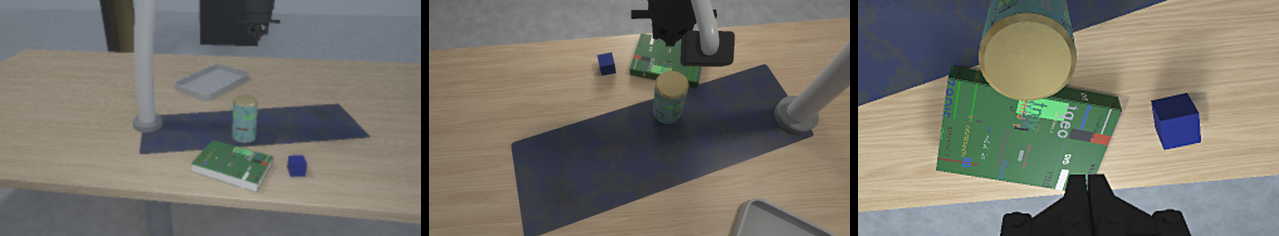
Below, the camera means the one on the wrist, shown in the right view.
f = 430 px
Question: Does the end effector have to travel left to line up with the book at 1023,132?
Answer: Yep

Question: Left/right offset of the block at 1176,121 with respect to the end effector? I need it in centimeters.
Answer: 11.7 centimeters to the right, more or less.

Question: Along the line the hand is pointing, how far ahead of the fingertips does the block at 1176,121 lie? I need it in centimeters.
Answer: That'd be 24.0 centimeters.

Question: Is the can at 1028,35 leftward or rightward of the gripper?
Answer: Easy: left.

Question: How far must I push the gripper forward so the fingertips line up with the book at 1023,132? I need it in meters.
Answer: 0.248 meters along the approach axis.

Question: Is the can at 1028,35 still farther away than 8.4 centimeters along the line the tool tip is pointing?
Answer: Yep

